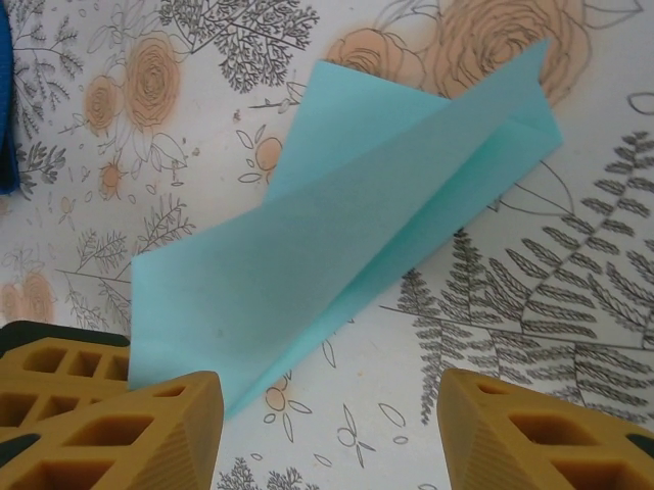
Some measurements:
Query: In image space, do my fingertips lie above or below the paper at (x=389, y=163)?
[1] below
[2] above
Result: [1]
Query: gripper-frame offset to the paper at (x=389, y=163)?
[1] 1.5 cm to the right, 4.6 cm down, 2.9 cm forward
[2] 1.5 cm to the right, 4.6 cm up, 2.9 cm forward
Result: [2]
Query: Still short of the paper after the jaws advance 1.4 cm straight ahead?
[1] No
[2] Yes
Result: [2]
